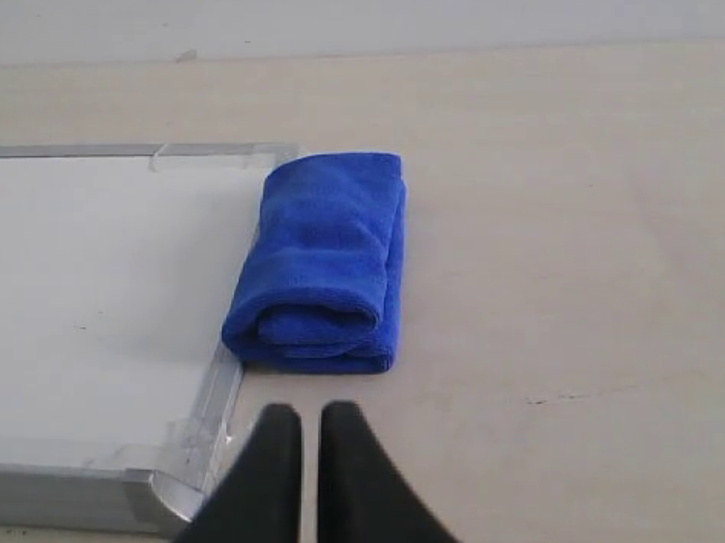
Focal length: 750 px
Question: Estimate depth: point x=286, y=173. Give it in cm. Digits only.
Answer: 44.0

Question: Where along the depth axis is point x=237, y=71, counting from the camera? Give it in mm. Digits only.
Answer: 650

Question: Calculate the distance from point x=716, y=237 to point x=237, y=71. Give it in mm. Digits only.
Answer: 408

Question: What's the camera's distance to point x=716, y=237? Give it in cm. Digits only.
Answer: 42.1

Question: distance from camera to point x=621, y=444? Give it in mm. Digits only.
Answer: 315

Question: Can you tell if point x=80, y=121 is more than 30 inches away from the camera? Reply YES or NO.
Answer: NO.

